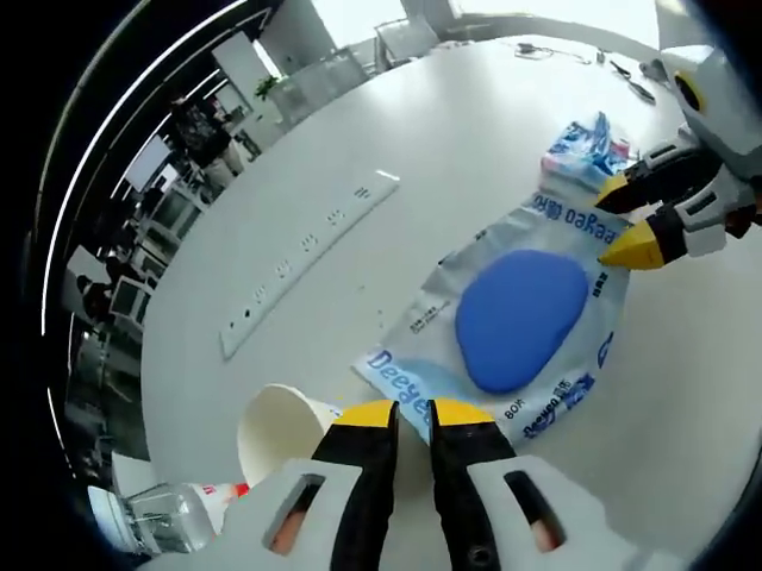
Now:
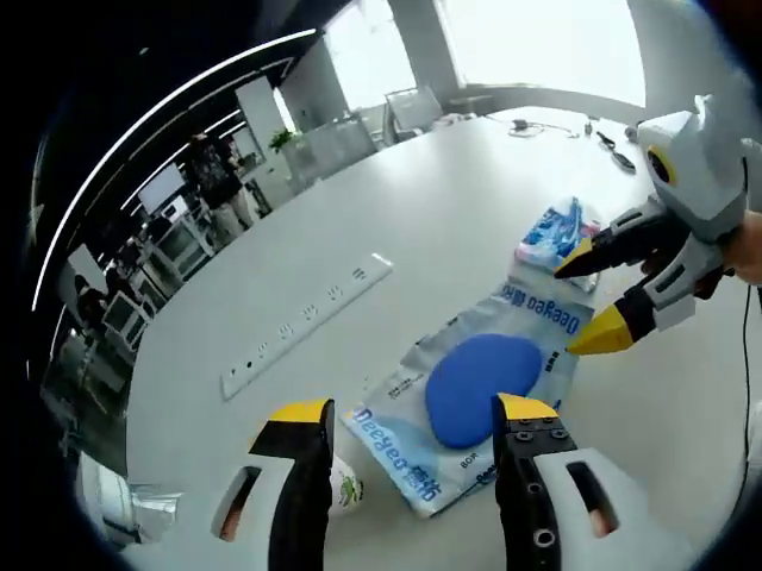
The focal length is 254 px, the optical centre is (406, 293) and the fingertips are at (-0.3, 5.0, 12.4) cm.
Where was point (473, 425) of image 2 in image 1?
[517, 364]
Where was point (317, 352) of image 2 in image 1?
[320, 287]
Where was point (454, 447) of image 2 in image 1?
[495, 392]
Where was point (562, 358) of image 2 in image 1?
[611, 281]
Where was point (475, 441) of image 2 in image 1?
[521, 384]
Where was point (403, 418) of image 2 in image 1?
[430, 358]
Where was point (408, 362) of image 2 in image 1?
[431, 286]
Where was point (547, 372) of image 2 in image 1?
[594, 298]
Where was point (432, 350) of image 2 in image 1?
[459, 269]
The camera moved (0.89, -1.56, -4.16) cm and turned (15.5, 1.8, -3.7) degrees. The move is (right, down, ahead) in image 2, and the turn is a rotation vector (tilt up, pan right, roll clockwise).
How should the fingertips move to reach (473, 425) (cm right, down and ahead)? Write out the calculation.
In image 1: (517, 364)
Lens distortion: significant, but it mostly cancels in the depth
Without the rotation = (517, 364) rotated by (-15.5, -1.8, 3.7) degrees = (513, 453)
Parallax in x = 513 - 473 = 40 px
Pixels from centre = 513 - 406 = 107 px
Depth = (focal length × move right - pixels from centre × move ahead) / parallax = (254 × 0.89 - 107 × (-4.16)) / 40 = (226.06 - (-445.12)) / 40 = 671.18 / 40 = 16.8 cm
Right of the camera ≈ 5.1 cm
Down from the camera ≈ 10.0 cm
Offset = (right, down, depth) - fingertips = (5.1, 10.0, 16.8) - (-0.3, 5.0, 12.4) = (5.4, 5.0, 4.4) cm
Between the fingers? no
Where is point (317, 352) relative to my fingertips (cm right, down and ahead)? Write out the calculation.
In image 1: (320, 287)
Lens distortion: too large to triangulate
Estimated depth ≈ 26.8 cm
Right of the camera ≈ -10.0 cm
Down from the camera ≈ 6.7 cm
Offset = (right, down, depth) - fingertips = (-10.0, 6.7, 26.8) - (-0.3, 5.0, 12.4) = (-9.7, 1.7, 14.4) cm
Between the fingers? no
